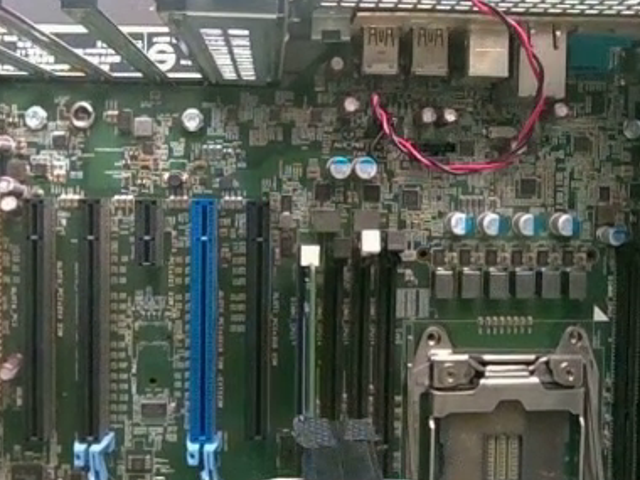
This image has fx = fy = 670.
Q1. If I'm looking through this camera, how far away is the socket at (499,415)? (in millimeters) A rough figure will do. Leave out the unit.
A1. 264

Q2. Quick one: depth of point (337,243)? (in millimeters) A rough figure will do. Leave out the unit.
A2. 237

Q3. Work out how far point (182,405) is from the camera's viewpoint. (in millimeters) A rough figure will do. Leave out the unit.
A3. 258

